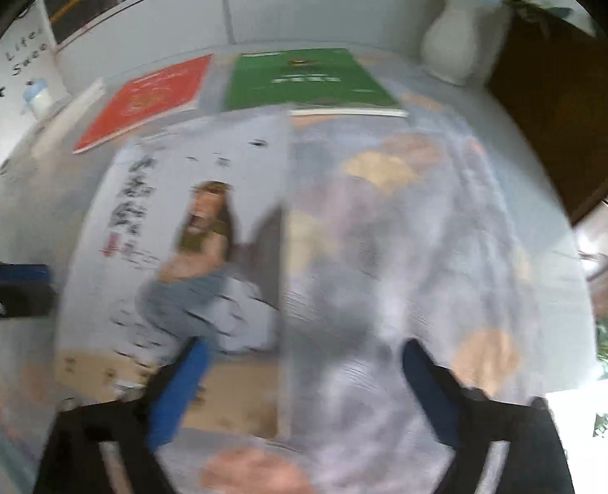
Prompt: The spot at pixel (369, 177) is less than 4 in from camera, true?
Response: No

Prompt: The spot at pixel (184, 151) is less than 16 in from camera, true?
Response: Yes

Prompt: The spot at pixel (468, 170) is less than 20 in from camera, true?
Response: Yes

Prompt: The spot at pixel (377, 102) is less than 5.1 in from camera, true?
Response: No

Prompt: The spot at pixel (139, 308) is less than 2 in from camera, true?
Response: No

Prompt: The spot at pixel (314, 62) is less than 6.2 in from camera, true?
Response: No

